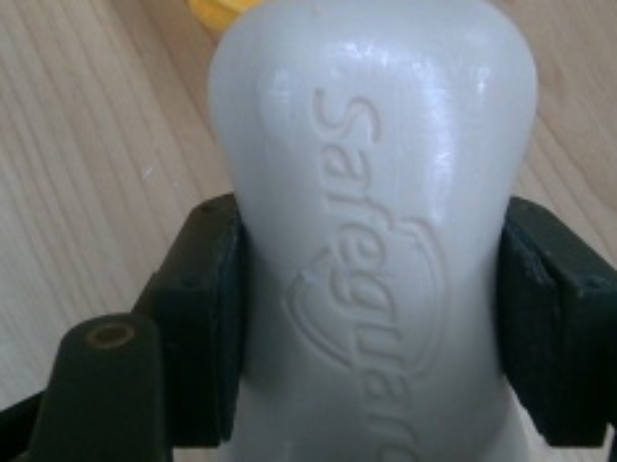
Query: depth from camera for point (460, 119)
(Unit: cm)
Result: 7.7
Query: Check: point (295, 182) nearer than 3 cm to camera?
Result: no
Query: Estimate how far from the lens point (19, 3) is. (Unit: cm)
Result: 18.5
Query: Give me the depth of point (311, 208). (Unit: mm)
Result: 80
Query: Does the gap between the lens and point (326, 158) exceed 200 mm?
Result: no
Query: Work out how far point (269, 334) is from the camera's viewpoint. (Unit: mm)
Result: 87
